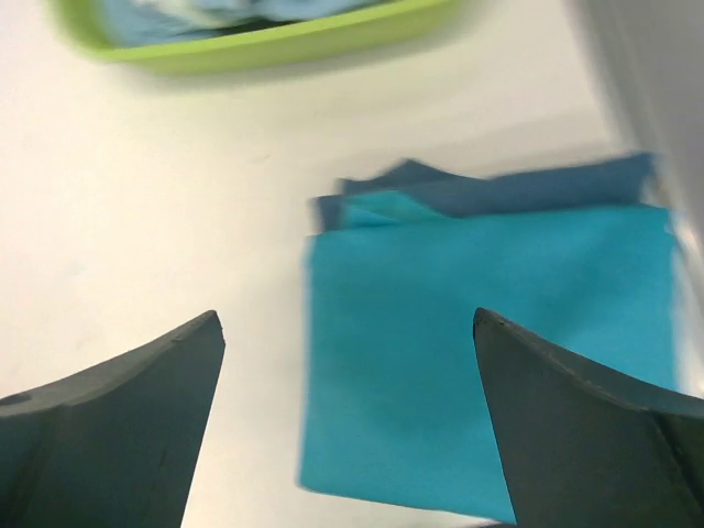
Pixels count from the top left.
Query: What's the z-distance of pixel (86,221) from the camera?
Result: Pixel (86,221) sits 43.2 cm from the camera.
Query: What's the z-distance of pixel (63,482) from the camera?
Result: Pixel (63,482) sits 6.7 cm from the camera.
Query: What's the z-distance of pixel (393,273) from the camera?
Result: Pixel (393,273) sits 29.0 cm from the camera.
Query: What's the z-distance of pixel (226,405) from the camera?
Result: Pixel (226,405) sits 38.3 cm from the camera.
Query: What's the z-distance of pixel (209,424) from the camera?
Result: Pixel (209,424) sits 38.5 cm from the camera.
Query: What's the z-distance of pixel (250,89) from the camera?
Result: Pixel (250,89) sits 41.6 cm from the camera.
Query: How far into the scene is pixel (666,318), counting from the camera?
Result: As far as I can tell, pixel (666,318) is 25.5 cm from the camera.
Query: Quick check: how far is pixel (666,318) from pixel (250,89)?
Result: In the real scene, pixel (666,318) and pixel (250,89) are separated by 38.8 cm, point to point.
